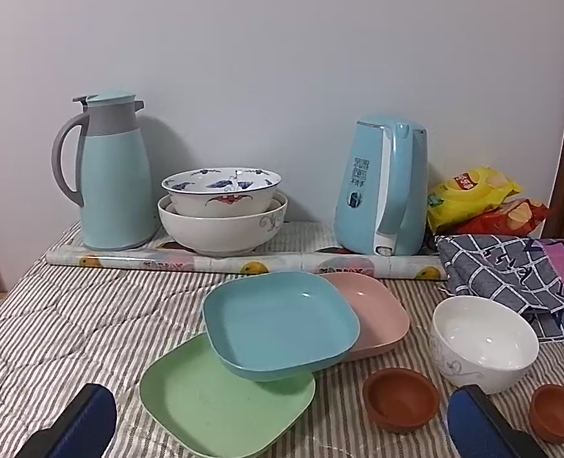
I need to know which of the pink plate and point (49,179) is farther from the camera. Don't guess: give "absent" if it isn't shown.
point (49,179)
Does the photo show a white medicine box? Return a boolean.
false
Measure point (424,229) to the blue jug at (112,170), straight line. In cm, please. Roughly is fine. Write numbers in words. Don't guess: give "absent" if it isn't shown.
forty-nine centimetres
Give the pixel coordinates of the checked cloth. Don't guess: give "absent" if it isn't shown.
(528,278)
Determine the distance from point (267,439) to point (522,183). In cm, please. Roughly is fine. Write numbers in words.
seventy centimetres
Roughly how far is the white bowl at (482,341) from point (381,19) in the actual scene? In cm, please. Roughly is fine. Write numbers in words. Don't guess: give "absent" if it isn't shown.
fifty-two centimetres
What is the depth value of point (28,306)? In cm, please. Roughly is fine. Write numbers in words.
forty-five centimetres
